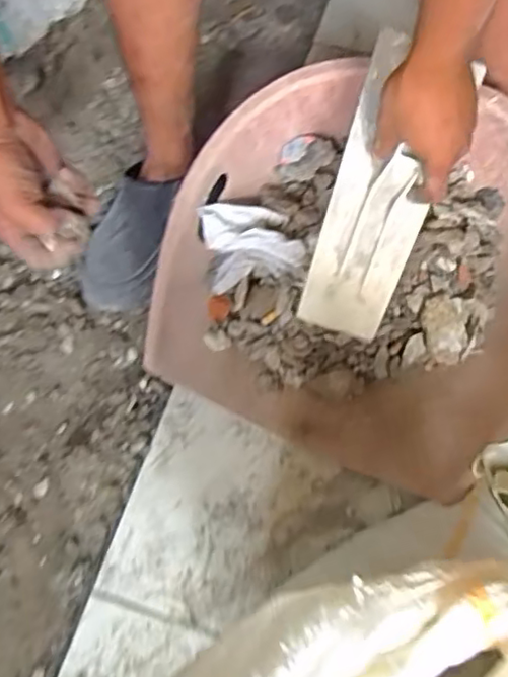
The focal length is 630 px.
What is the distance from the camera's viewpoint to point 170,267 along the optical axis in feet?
2.365

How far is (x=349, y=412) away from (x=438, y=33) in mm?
389

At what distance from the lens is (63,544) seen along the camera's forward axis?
0.693m

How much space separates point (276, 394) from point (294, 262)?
0.149 metres

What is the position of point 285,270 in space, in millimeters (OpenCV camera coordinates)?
(35, -76, 709)

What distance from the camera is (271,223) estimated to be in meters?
0.738

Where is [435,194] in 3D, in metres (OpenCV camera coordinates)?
(0.164, -0.130, 0.568)

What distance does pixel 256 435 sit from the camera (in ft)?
2.325

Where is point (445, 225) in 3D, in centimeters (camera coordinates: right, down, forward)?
(21.8, -12.8, 71.5)

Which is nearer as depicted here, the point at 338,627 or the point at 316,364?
the point at 338,627

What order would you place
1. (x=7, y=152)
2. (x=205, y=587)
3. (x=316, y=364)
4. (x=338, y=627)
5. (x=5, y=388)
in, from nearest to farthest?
(x=338, y=627), (x=7, y=152), (x=205, y=587), (x=316, y=364), (x=5, y=388)

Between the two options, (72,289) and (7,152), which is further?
(72,289)

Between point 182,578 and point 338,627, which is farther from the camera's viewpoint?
point 182,578

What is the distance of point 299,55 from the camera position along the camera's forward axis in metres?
0.973

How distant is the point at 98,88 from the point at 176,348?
19.25 inches

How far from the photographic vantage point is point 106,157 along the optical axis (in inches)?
36.74

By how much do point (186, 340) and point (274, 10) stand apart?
0.626 metres

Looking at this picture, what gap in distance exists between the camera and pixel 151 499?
67.9 cm

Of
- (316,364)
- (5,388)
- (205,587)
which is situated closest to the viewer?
(205,587)

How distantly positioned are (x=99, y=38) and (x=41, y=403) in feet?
1.717

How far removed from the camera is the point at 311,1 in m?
1.024

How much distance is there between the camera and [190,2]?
0.664m

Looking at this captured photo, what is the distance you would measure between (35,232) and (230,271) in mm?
247
